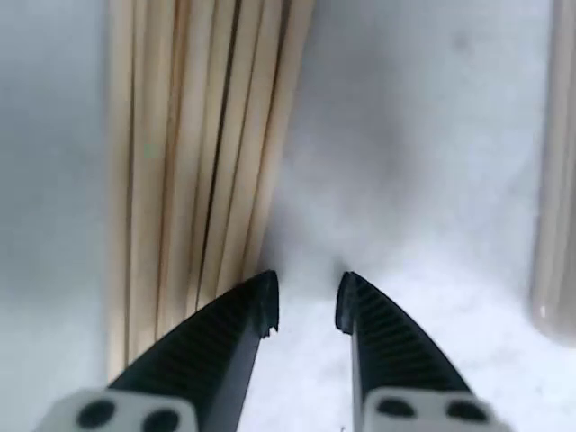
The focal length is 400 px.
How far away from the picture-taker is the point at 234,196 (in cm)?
12.7

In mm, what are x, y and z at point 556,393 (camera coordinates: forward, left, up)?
(164, -105, -72)

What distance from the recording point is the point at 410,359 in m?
0.09

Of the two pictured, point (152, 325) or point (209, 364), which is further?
point (152, 325)

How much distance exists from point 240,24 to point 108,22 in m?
0.04

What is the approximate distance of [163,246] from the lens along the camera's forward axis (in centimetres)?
13.3

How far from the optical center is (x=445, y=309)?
0.15m

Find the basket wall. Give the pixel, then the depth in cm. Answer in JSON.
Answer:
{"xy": [553, 180], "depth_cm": 13.4}

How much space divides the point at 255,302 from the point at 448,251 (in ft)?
0.23

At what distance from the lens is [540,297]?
0.492 ft

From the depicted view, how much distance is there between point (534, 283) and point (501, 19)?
0.299 ft

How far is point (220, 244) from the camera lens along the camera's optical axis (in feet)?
0.44

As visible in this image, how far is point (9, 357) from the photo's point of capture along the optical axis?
140mm

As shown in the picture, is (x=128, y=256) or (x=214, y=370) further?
(x=128, y=256)

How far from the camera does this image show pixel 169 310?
0.452 feet

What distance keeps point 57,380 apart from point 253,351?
8.1cm

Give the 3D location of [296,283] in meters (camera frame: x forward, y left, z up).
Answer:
(0.140, 0.000, -0.023)
